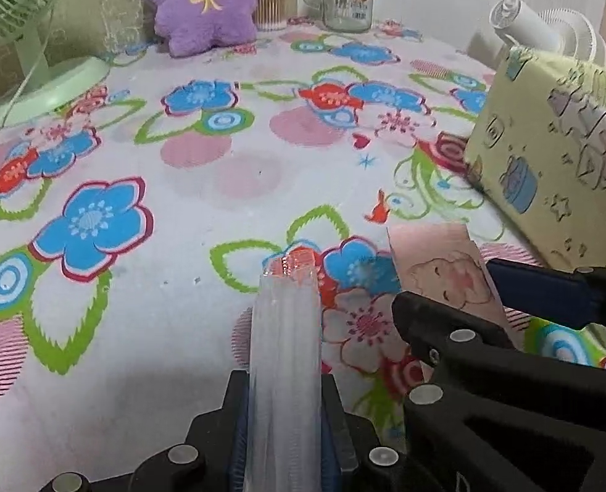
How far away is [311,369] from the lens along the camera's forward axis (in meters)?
0.113

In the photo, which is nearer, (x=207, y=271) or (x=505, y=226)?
(x=207, y=271)

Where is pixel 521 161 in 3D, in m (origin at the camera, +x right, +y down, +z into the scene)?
(0.127, -0.052, 0.192)

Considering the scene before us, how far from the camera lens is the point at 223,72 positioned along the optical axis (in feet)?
1.250

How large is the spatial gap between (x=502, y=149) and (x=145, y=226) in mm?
219

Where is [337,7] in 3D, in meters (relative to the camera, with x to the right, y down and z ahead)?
(0.055, -0.350, 0.477)

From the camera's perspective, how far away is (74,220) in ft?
0.709

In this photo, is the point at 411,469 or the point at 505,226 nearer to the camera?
the point at 411,469

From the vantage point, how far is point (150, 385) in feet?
0.476

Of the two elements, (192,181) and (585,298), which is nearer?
(585,298)

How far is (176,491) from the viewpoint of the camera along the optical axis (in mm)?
63

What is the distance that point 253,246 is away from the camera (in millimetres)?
200

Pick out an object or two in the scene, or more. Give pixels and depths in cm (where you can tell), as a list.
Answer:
- purple plush toy (199, 2): 40.0 cm
- flowered tablecloth (125, 323): 16.6 cm
- pack (434, 255): 14.9 cm
- folded clear plastic bag (286, 341)

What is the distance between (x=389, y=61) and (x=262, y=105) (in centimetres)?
19.9

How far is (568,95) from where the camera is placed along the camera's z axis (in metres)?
0.146

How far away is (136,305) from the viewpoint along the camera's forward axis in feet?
0.568

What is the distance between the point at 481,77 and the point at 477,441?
1.548 feet

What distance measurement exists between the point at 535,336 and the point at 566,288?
0.214ft
